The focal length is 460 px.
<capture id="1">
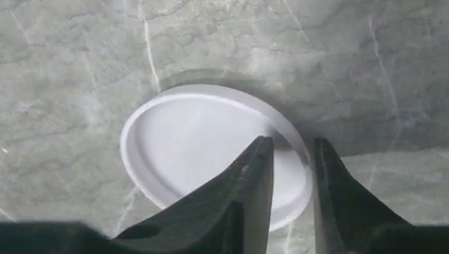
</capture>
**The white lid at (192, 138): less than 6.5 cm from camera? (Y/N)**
N.

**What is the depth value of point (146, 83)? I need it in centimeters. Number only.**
15.4

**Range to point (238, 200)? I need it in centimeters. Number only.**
9.2

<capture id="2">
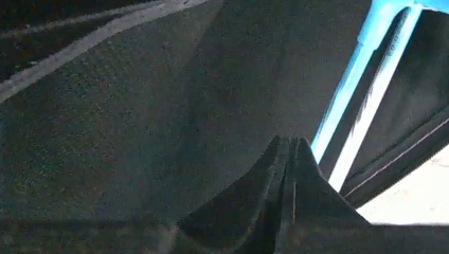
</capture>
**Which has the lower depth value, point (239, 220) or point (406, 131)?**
point (239, 220)

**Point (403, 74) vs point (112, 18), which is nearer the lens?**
point (112, 18)

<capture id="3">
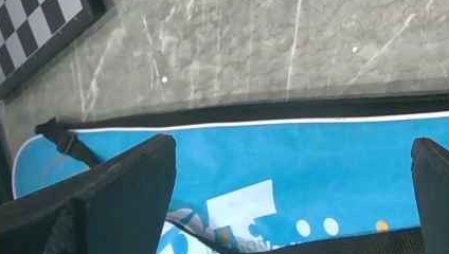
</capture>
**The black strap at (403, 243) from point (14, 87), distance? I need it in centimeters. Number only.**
52.1

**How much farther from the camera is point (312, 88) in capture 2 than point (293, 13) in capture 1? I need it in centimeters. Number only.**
12.3

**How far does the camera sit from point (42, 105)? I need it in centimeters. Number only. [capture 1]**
17.5

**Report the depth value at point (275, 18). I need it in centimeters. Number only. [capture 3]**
33.1

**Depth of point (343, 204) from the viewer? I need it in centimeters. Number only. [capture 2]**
8.9

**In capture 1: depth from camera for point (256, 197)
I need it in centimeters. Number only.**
10.3

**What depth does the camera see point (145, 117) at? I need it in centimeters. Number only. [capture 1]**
16.3

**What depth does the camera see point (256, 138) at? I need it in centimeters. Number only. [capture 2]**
26.8

